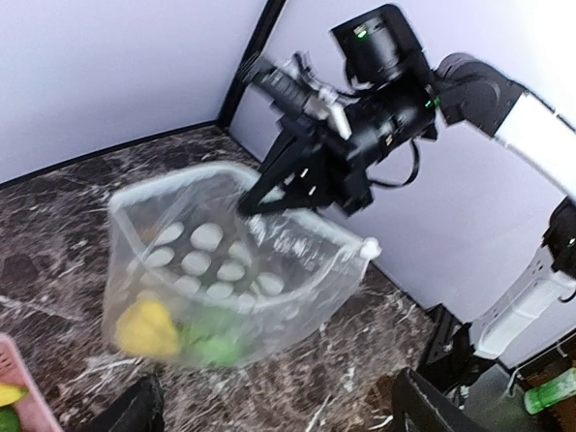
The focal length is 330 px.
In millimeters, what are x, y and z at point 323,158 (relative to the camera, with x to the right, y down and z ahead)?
(30, -48, 275)

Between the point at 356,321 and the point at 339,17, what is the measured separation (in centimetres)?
61.2

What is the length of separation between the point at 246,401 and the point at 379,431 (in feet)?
0.730

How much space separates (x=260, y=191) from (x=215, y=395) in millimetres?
278

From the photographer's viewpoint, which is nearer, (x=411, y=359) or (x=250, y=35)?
(x=411, y=359)

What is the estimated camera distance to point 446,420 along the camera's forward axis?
0.201 feet

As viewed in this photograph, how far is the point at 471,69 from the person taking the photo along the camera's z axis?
0.774 ft

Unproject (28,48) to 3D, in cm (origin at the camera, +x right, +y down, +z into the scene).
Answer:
(-36.9, -24.1, 33.1)

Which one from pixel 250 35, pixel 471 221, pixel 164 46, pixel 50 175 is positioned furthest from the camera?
pixel 250 35

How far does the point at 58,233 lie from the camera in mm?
417

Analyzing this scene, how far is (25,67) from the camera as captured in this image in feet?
1.135

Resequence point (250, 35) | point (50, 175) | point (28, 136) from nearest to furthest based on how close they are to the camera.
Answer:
point (28, 136) < point (50, 175) < point (250, 35)

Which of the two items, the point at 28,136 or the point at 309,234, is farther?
the point at 28,136

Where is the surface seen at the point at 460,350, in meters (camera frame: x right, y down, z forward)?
(0.275, 0.211, 0.450)

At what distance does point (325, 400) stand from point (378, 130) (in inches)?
15.00

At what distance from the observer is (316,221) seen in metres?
0.300

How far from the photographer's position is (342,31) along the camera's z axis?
0.262 m

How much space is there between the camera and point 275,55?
73.8 cm

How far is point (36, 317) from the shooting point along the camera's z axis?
0.326 metres

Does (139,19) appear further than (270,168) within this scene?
Yes

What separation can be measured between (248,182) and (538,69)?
1.848ft

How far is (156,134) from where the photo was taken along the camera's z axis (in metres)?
0.710

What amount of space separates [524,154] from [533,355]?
0.637 meters
